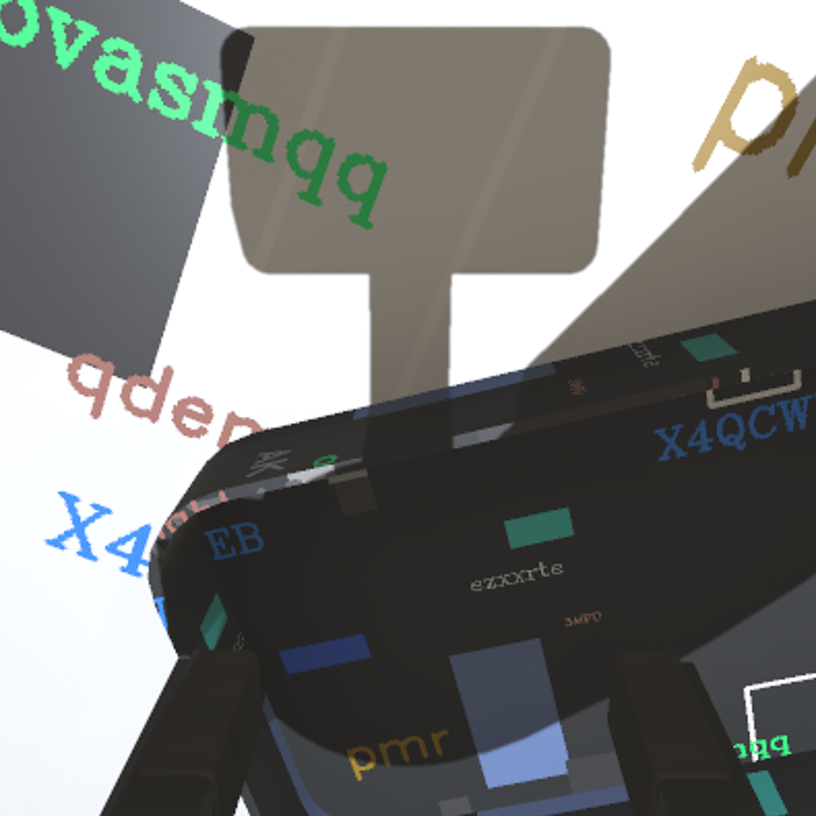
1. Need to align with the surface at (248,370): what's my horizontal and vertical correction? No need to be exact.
Left 41mm, up 20mm.
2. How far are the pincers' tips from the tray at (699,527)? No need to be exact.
105mm.
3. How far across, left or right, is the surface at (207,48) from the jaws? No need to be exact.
Left 43mm.
